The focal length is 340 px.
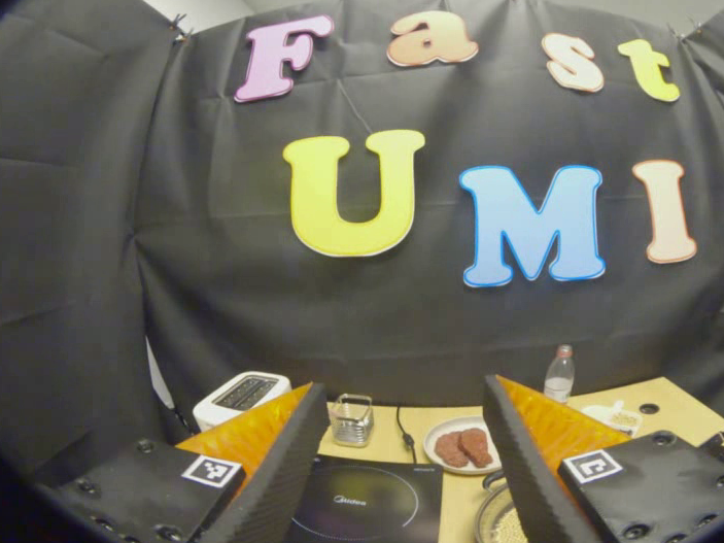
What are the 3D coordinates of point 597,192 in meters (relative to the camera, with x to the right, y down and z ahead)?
(0.547, -0.199, 0.601)

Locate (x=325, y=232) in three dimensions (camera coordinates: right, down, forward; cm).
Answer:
(-8.2, -9.9, 73.4)

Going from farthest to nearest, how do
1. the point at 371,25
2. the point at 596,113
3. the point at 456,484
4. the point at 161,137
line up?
the point at 161,137, the point at 371,25, the point at 596,113, the point at 456,484

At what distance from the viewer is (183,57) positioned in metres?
0.752

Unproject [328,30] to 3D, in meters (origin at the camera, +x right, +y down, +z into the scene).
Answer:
(-0.122, -0.765, 0.692)

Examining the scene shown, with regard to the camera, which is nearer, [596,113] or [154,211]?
[596,113]

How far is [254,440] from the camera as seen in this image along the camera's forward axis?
100 millimetres

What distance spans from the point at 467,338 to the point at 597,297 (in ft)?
1.102

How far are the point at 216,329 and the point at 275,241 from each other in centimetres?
34.4

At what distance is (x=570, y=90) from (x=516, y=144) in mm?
261

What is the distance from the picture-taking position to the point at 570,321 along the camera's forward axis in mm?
653

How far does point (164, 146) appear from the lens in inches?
30.71

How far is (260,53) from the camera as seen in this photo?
719mm

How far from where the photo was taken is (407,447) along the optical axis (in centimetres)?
60.6

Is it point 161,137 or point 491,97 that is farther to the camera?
point 161,137

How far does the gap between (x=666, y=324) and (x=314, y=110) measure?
1.120 m

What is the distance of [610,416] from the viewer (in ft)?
1.662

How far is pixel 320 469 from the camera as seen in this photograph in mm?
495

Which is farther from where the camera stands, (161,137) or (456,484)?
(161,137)

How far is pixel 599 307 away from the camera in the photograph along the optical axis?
627mm

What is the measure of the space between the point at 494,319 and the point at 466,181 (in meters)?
0.359

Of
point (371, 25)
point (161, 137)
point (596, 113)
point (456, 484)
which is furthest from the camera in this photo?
point (161, 137)

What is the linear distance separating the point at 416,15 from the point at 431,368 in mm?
1093
